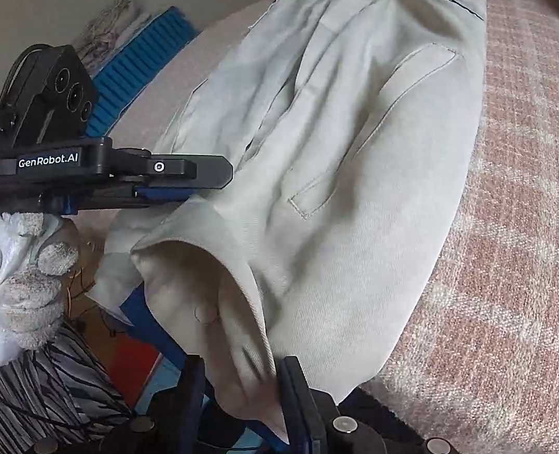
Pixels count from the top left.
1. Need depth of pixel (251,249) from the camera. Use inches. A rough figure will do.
7 inches
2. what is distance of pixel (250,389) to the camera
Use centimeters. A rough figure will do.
12 centimeters
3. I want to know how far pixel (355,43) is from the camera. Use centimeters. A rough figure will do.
24 centimeters
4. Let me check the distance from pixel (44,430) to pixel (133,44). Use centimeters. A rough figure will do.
200 centimeters
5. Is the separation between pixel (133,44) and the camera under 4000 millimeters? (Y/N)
Y
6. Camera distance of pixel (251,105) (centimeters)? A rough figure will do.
25 centimeters
